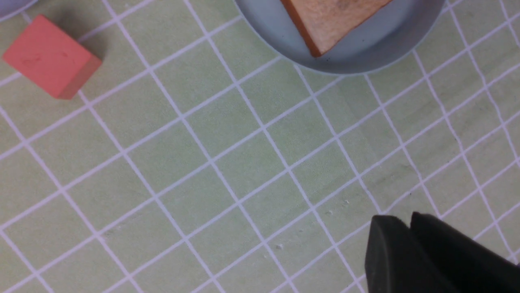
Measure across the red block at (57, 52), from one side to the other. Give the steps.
Actual size: about 3.5 cm
Edge pixels: (34, 82), (70, 36)
Size in the image = sqrt((70 - 34)^2 + (82 - 36)^2) = 58 px
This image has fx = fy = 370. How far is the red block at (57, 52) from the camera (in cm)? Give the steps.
Distance from the camera = focal length * actual size / size in the image = 370 * 3.5 / 58 = 22.3 cm
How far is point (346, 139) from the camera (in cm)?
30.4
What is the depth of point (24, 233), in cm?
25.5
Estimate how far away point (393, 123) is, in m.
0.31
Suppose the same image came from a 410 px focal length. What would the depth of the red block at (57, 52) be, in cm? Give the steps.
Distance from the camera = focal length * actual size / size in the image = 410 * 3.5 / 58 = 24.7 cm
